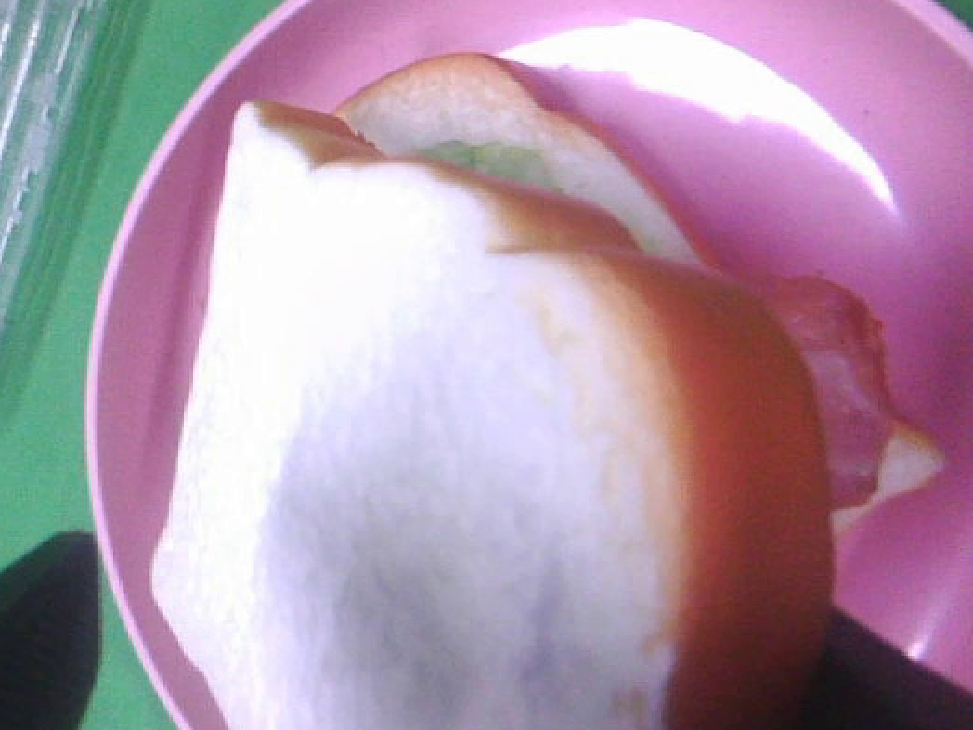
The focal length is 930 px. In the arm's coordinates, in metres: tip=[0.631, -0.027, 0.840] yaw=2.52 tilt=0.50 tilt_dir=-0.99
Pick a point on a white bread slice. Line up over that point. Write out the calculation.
White bread slice: at (467, 99)
Spot straight below the gripper: (579, 439)
Error right in the picture ≈ -0.024 m
Error up in the picture ≈ 0.071 m
Picture right, in the arm's axes = (cos(yaw), sin(yaw)) = (cos(2.52), sin(2.52)) = (-0.813, 0.582)
Picture up, in the arm's axes = (-sin(yaw), cos(yaw)) = (-0.582, -0.813)
Move = error right · picture right + error up · picture up = -0.024 · (-0.813, 0.582) + 0.071 · (-0.582, -0.813) = (-0.022, -0.072) m
New position = tip + move = (0.631, -0.027) + (-0.022, -0.072) = (0.609, -0.099) m
Distance to move = √((-0.022)² + (-0.072)²) = 0.075 m
Lined up before the move (within 0.02 m)? 0.075 ≥ 0.02, so no
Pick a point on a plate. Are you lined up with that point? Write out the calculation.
Plate: at (801, 101)
Spot straight below the gripper: (579, 439)
Error right in the picture ≈ 0.037 m
Error up in the picture ≈ 0.070 m
Picture right, in the arm's axes = (cos(yaw), sin(yaw)) = (cos(2.52), sin(2.52)) = (-0.813, 0.582)
Picture up, in the arm's axes = (-sin(yaw), cos(yaw)) = (-0.582, -0.813)
Move = error right · picture right + error up · picture up = 0.037 · (-0.813, 0.582) + 0.070 · (-0.582, -0.813) = (-0.071, -0.035) m
New position = tip + move = (0.631, -0.027) + (-0.071, -0.035) = (0.560, -0.062) m
Distance to move = √((-0.071)² + (-0.035)²) = 0.079 m
Lined up (within 0.02 m)? 0.079 ≥ 0.02, so no
